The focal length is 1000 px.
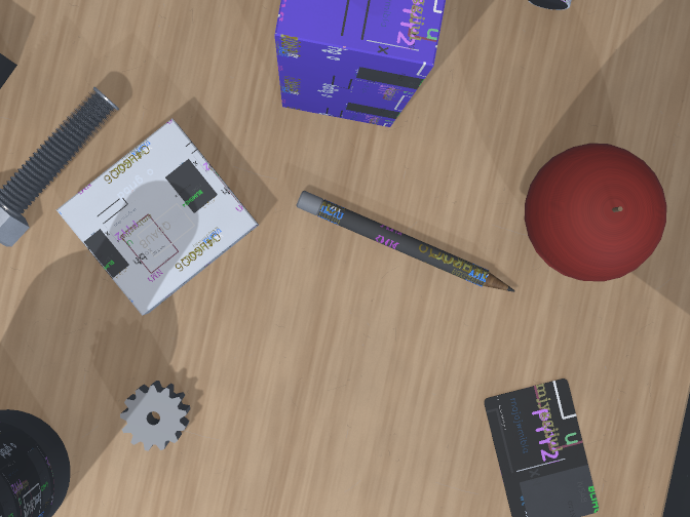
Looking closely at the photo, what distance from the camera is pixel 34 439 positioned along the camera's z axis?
564 mm

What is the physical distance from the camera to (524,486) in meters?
0.616

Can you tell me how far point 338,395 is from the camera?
0.611m

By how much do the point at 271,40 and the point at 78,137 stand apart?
0.129m

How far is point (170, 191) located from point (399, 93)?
16.0 centimetres

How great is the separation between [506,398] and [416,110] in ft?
0.610

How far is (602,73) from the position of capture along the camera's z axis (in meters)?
0.618

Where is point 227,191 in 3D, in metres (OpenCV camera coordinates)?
(-0.068, -0.039, 0.579)

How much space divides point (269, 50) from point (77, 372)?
0.227m

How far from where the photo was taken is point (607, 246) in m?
0.547

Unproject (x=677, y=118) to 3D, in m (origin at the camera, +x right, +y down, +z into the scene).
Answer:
(0.207, -0.087, 0.620)

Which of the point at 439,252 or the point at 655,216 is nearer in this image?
the point at 655,216

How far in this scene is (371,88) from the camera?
0.492 meters

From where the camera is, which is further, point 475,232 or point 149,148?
point 475,232

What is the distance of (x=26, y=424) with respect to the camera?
0.578 m

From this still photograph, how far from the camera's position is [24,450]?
0.538 meters

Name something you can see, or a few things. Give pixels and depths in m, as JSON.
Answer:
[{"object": "bolt", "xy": [36, 174], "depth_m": 0.581}, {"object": "gear", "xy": [153, 426], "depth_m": 0.584}, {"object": "marker", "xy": [399, 241], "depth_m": 0.601}]
